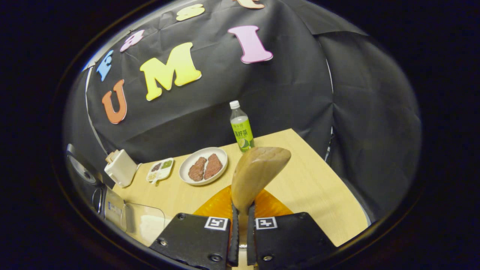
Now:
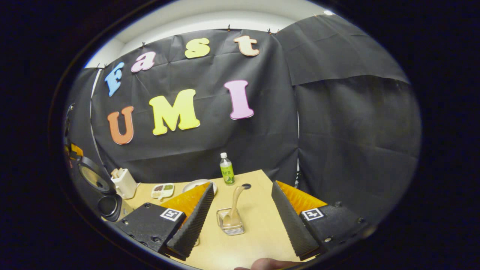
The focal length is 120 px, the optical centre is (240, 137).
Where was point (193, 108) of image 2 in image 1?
[191, 60]
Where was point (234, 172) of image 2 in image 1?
[254, 133]
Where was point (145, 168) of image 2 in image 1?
[144, 144]
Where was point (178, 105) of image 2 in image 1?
[173, 61]
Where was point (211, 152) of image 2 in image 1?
[220, 107]
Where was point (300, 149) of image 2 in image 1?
[336, 104]
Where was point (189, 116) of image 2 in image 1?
[187, 69]
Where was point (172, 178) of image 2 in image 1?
[175, 151]
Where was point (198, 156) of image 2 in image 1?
[203, 117]
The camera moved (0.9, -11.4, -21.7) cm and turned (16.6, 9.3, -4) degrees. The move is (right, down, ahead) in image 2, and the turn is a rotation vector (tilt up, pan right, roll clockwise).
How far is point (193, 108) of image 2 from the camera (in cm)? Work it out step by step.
Same point in image 1: (191, 60)
Lens distortion: too large to triangulate
Depth ~ 75.0 cm
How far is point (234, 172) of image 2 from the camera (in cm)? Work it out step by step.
Same point in image 1: (254, 133)
Lens distortion: too large to triangulate
Depth ~ 87.2 cm
